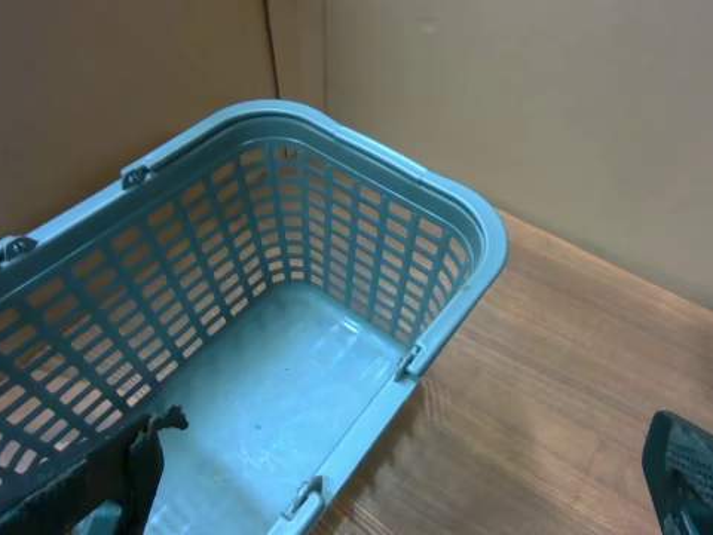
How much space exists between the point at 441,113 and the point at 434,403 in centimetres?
45.1

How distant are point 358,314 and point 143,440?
53.0cm

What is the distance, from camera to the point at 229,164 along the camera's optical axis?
50.5cm

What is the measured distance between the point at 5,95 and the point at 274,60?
1.185ft

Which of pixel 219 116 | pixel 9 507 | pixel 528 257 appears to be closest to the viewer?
pixel 9 507

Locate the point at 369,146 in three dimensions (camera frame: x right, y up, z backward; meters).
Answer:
(0.013, 0.113, -0.451)

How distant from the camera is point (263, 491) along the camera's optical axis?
501 mm

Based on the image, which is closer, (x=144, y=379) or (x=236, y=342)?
(x=144, y=379)

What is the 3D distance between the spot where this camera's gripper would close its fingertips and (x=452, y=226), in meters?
0.344

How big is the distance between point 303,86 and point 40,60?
409 mm

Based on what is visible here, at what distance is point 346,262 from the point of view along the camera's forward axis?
57.9 centimetres

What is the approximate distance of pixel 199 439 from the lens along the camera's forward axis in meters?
0.535

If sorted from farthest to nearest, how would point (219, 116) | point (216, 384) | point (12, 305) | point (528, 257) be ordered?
point (528, 257) → point (216, 384) → point (219, 116) → point (12, 305)

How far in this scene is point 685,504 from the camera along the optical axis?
77 mm

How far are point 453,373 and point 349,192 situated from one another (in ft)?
0.910

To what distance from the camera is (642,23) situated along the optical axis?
509mm

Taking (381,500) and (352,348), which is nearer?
(381,500)

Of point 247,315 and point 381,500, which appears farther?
point 247,315

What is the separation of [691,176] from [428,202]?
403mm

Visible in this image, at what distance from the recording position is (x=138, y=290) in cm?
47.4

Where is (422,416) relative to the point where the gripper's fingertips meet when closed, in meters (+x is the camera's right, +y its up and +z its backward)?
(0.072, -0.147, -0.482)

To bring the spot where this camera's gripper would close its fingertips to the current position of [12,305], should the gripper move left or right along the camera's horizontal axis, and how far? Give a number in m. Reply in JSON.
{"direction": "left", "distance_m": 0.266}

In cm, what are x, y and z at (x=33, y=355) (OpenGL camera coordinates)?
(-26.8, -7.4, -42.8)

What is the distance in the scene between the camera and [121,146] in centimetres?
61.7

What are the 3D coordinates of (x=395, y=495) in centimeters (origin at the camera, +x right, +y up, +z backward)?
(4.4, -24.9, -52.3)

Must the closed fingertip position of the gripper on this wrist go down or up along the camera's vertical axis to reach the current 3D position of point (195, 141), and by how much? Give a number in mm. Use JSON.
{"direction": "up", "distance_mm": 148}

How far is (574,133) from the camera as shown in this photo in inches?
25.37
